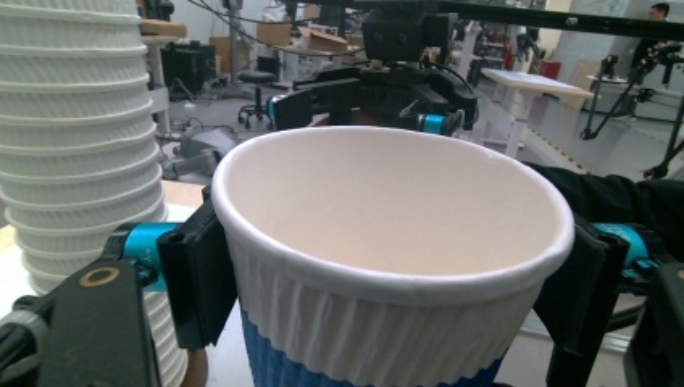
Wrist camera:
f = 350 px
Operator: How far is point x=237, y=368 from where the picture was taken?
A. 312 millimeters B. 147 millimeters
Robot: A. 312 millimeters
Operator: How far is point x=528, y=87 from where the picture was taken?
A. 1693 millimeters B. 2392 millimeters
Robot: B. 2392 millimeters
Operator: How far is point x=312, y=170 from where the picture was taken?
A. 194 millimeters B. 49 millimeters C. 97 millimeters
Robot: C. 97 millimeters
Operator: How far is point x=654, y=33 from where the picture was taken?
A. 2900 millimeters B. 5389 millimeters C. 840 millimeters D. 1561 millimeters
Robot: C. 840 millimeters
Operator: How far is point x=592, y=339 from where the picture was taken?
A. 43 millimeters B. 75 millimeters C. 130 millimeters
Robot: B. 75 millimeters
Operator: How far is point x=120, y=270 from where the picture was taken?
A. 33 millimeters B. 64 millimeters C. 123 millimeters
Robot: B. 64 millimeters
